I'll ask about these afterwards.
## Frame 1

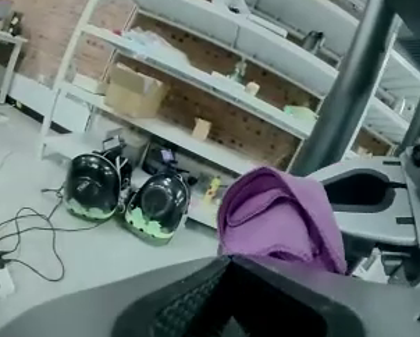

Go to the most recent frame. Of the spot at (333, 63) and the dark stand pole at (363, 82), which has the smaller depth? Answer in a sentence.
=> From the camera's viewpoint, the closer of the spot at (333, 63) and the dark stand pole at (363, 82) is the dark stand pole at (363, 82).
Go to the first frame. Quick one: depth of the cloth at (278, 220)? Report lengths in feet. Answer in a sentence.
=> Along the camera's viewing axis, the cloth at (278, 220) is 0.4 ft out.
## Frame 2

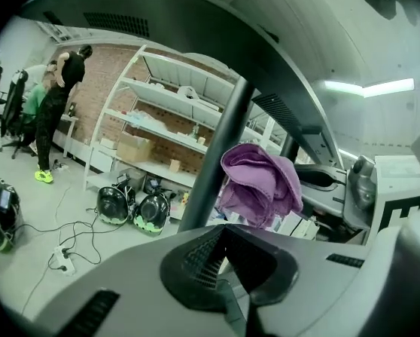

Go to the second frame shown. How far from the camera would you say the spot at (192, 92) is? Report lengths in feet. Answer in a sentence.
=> The spot at (192, 92) lies at roughly 4.0 ft from the camera.
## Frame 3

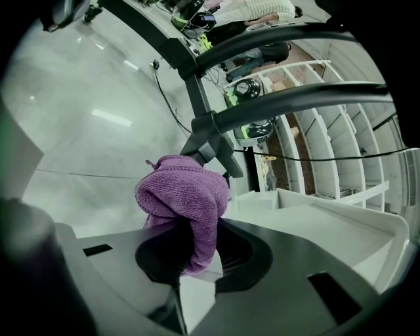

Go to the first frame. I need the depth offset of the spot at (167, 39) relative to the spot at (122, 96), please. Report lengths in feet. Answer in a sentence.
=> Seen from the camera, the spot at (167, 39) lies further off than the spot at (122, 96) by about 1.9 ft.
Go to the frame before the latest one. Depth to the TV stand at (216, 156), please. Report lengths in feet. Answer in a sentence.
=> The camera is separated from the TV stand at (216, 156) by 0.6 ft.
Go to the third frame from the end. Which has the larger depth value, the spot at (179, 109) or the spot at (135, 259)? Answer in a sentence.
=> Between the spot at (135, 259) and the spot at (179, 109), the one that lies farther from the camera is the spot at (179, 109).
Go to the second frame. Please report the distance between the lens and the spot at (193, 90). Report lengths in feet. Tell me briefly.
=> The camera depth at the spot at (193, 90) is 4.0 ft.
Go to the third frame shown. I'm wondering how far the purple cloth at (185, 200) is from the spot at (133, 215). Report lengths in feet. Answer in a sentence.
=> The distance of the spot at (133, 215) from the purple cloth at (185, 200) is about 0.5 ft.
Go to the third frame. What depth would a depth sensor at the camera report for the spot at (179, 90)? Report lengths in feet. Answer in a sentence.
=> From the lens, the spot at (179, 90) is about 1.1 ft away.
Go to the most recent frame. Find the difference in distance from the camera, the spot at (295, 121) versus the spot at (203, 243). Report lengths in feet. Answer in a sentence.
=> How much farther the spot at (295, 121) is than the spot at (203, 243) from the camera: 4.0 ft.
